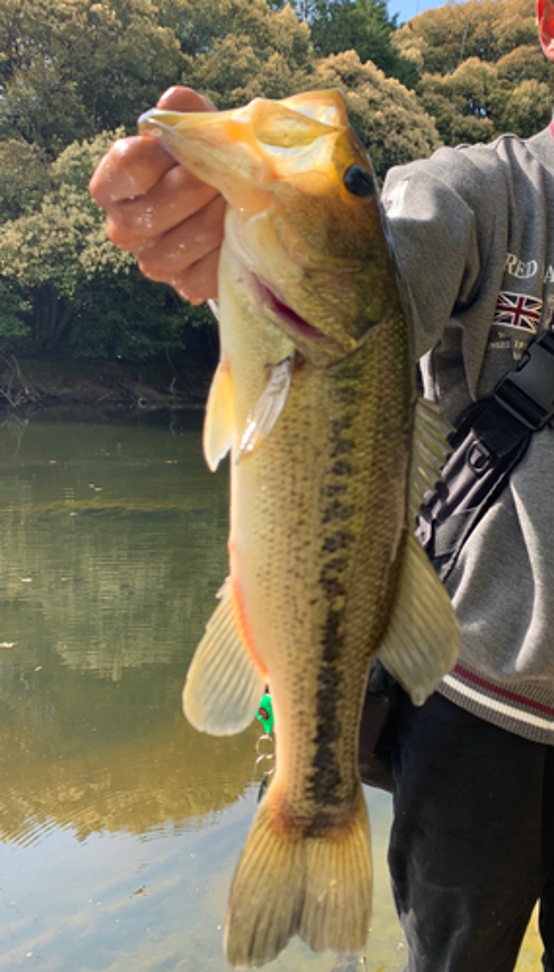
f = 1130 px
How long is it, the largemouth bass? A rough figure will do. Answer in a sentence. At its longest, the largemouth bass measures roughly 43 cm.
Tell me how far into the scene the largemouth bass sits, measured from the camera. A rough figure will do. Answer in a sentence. In camera coordinates, the largemouth bass has a depth of 57 cm.
